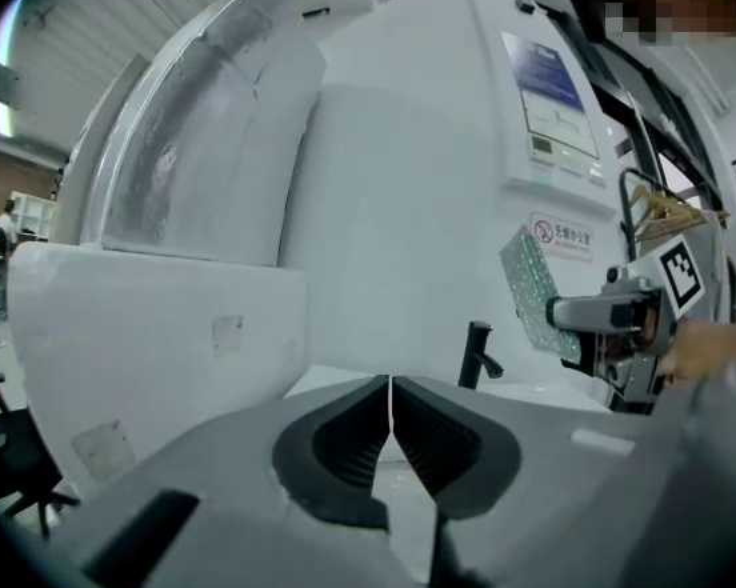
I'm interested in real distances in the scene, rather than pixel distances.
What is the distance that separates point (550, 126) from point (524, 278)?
68.1 cm

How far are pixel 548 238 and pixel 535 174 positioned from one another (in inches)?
7.17

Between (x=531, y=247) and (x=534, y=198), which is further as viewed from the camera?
(x=534, y=198)

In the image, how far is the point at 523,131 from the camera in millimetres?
372

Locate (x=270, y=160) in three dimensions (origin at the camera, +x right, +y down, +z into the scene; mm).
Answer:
(-219, -283, 367)

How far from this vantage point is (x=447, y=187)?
457 millimetres

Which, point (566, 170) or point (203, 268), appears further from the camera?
point (566, 170)

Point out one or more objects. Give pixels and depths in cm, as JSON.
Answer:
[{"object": "black tap", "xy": [476, 355], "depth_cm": 35.3}]

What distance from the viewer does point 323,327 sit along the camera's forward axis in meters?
0.517

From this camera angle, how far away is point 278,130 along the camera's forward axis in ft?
1.166

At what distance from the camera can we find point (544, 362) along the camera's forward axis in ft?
1.416

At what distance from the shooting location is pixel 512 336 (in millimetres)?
447

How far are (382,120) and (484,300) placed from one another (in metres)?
0.592

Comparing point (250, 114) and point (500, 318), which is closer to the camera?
point (250, 114)

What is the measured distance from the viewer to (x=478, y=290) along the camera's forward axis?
45.8cm

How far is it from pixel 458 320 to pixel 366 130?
0.594 m

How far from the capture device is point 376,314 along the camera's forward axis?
0.497 m

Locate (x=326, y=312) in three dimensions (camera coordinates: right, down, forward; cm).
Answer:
(-10.7, 4.8, 51.4)
